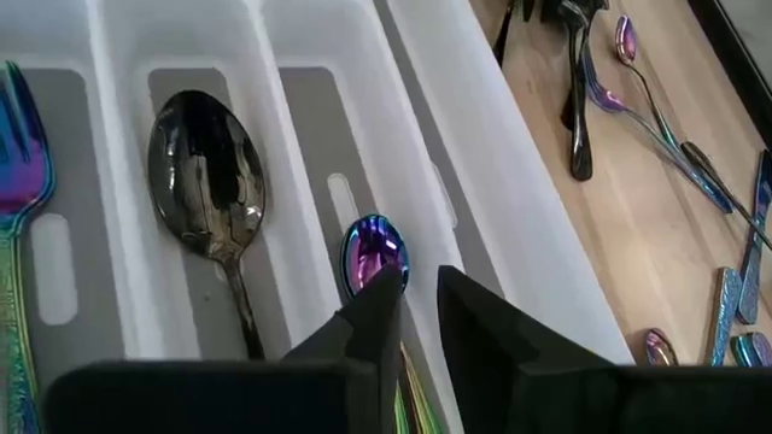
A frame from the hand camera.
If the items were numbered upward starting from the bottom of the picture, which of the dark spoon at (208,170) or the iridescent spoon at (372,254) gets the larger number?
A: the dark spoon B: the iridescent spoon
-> A
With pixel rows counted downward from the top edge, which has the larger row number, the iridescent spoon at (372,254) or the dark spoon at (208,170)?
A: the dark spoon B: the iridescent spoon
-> B
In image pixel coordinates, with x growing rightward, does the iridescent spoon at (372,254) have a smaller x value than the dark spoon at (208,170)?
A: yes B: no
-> B
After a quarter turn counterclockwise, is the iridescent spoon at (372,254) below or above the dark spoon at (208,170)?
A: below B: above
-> B
